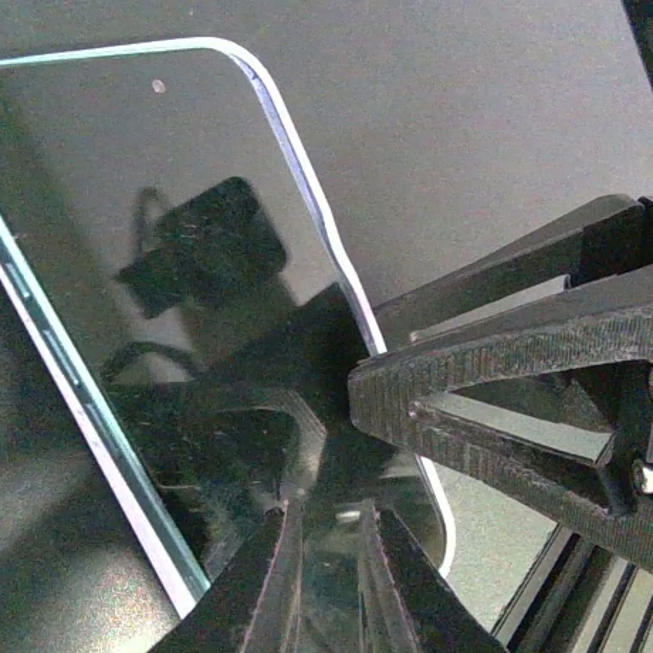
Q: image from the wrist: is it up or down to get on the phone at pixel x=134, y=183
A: up
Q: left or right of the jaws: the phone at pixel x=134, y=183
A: left
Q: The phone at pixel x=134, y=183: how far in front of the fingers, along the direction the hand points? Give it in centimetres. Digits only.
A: 5.2
